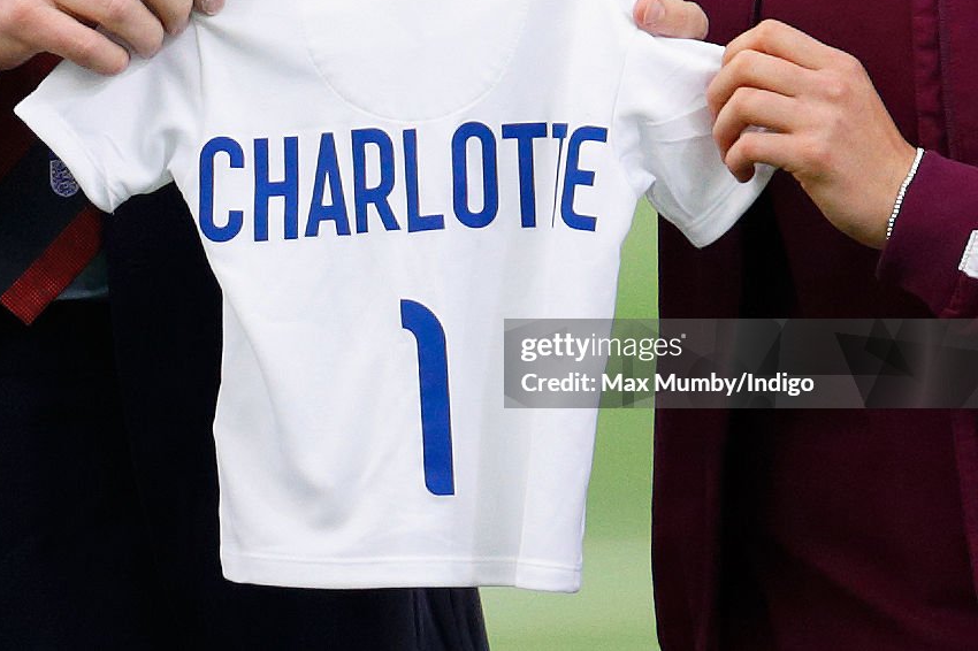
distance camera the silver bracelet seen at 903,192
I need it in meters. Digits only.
1.08
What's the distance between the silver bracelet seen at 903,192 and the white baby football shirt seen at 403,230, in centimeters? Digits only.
27
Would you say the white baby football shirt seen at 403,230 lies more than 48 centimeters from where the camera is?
yes
